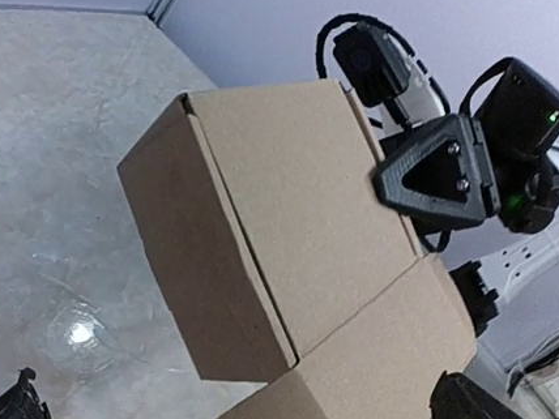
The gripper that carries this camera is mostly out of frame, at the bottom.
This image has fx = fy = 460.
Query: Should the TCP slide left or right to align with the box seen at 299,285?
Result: right
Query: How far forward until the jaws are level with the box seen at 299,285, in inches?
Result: 2.6 in
